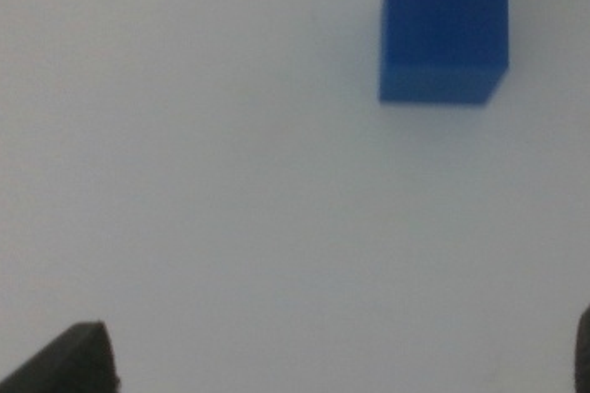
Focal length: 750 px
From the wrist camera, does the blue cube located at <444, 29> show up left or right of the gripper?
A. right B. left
A.
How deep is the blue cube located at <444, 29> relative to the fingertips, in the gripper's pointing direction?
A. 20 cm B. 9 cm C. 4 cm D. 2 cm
A.
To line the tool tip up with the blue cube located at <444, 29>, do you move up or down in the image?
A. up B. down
A.
